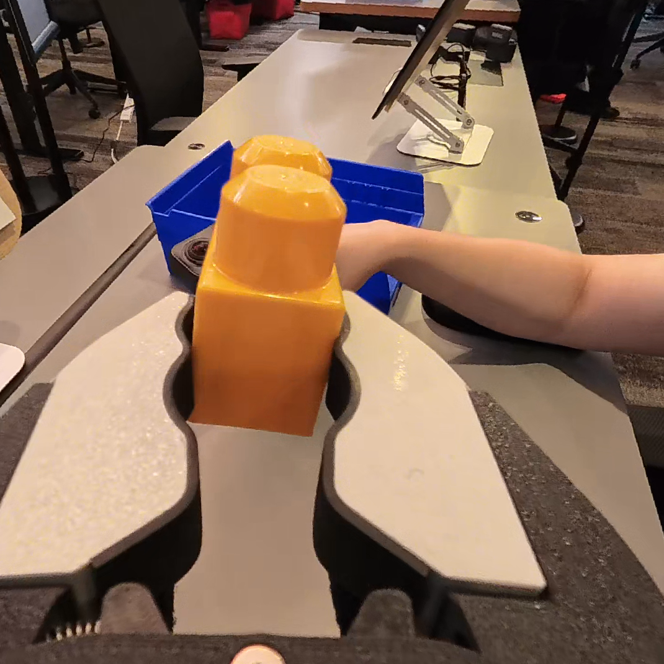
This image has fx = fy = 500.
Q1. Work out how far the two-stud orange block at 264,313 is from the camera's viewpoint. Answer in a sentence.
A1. The camera is separated from the two-stud orange block at 264,313 by 4.0 in.

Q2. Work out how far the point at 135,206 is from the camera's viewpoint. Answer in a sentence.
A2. The camera is separated from the point at 135,206 by 29.2 in.

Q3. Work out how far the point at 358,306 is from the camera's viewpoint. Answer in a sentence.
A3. The camera is separated from the point at 358,306 by 4.8 in.

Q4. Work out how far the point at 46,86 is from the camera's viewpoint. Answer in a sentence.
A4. The camera is separated from the point at 46,86 by 112.2 in.

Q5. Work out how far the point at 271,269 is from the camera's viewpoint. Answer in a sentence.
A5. The camera is separated from the point at 271,269 by 3.9 in.

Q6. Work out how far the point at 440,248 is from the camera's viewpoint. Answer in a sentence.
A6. The camera is separated from the point at 440,248 by 18.5 in.

